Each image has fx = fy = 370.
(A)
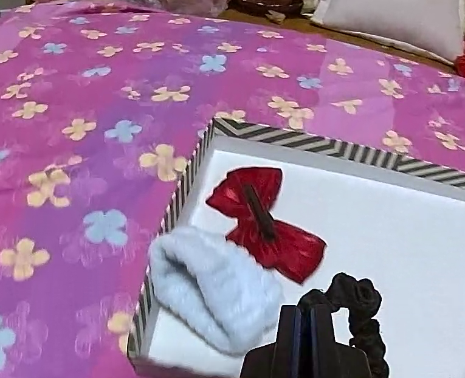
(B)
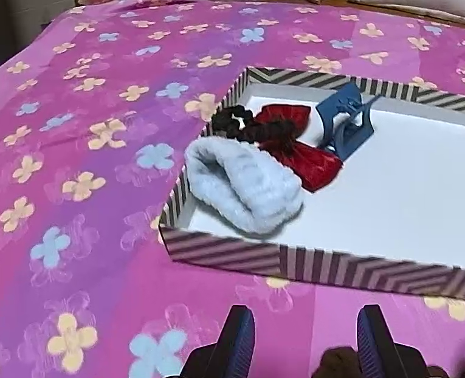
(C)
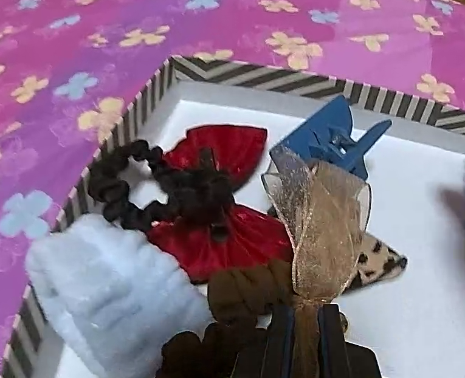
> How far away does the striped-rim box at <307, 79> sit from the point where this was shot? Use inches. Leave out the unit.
8.9
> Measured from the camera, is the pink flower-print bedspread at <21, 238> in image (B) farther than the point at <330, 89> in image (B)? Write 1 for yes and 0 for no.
0
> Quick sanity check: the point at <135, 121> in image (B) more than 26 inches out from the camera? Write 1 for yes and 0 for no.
0
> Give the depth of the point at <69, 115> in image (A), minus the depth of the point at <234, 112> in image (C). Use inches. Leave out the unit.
5.7
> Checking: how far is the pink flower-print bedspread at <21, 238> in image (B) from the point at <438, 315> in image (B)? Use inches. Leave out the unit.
13.0
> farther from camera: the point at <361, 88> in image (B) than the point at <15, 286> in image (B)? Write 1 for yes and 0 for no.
1
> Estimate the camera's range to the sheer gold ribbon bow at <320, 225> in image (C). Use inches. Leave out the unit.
5.5
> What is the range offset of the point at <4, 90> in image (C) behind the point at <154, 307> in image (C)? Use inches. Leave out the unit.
6.6
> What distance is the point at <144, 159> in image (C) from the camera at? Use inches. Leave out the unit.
7.4
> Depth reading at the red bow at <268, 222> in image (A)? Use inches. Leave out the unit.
10.6
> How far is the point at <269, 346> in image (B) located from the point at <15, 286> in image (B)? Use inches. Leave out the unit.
8.0
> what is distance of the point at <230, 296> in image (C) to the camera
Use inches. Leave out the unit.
5.6
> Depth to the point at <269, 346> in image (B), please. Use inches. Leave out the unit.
8.1
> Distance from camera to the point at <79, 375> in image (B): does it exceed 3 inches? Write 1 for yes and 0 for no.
1
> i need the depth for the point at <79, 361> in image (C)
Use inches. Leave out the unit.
5.8
